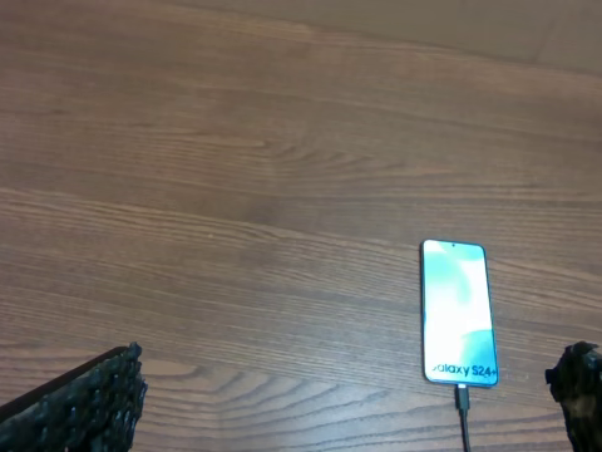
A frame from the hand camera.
**the spot at (531,77) or the spot at (295,168) nearer to camera**
the spot at (295,168)

**Tell which is farther away: the spot at (522,433) or the spot at (281,64).**
the spot at (281,64)

**What's the distance to the spot at (265,195) from the camera position? Roughly is fine. Spell it out.**
forty-nine centimetres

**Say the depth of the spot at (405,128). Roughly is fine. Spell it out.**
fifty-six centimetres

**Calculate the distance from the spot at (531,77) to the spot at (522,433). Roughly is fine. Spell it out.**
fifty-three centimetres

**Judge whether the spot at (272,211) lies more than 30 centimetres away from the camera.**
yes

